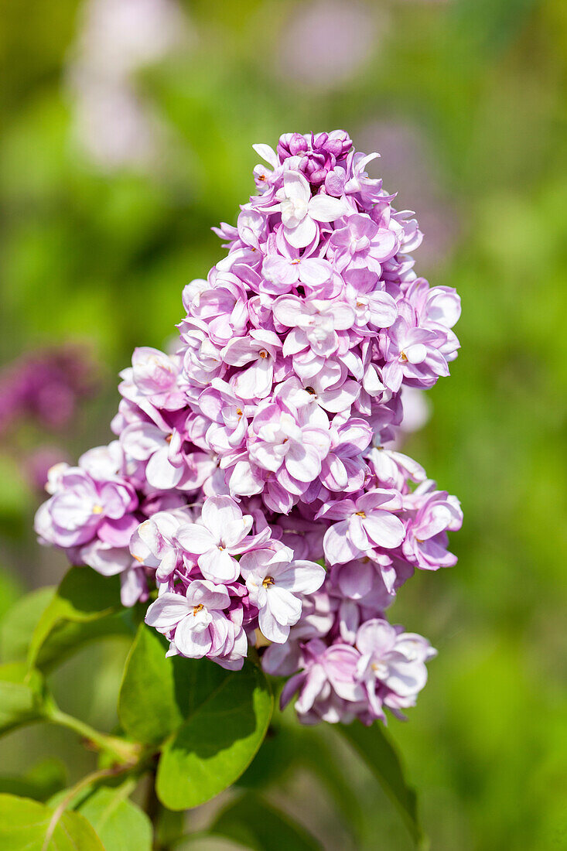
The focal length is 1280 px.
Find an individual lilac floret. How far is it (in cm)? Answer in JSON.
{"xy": [200, 623], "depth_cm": 27.6}
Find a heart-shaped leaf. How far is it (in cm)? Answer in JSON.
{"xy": [213, 733], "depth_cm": 31.0}
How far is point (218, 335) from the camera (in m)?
0.286
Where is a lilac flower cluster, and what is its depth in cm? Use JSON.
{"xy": [284, 446], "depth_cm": 27.5}
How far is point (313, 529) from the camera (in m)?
0.298
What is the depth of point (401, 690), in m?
0.313
